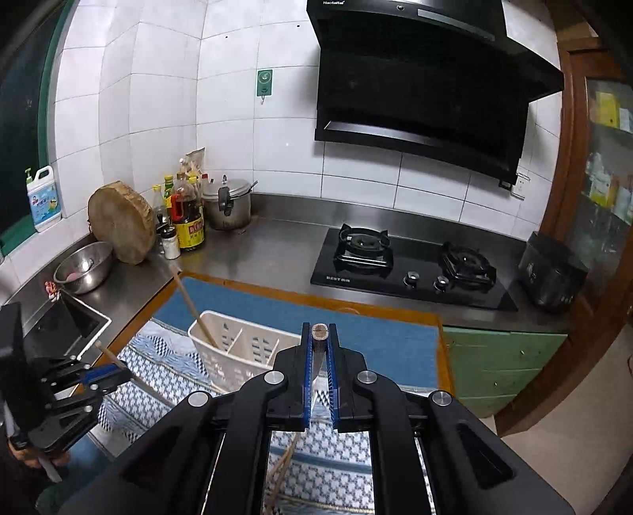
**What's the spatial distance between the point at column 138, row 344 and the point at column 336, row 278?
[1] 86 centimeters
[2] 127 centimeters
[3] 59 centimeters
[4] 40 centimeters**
3

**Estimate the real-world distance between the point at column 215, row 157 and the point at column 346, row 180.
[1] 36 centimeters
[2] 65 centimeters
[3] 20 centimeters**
2

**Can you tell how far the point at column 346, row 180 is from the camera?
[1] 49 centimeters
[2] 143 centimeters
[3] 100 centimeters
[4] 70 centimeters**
3

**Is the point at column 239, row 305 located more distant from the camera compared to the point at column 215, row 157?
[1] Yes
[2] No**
2

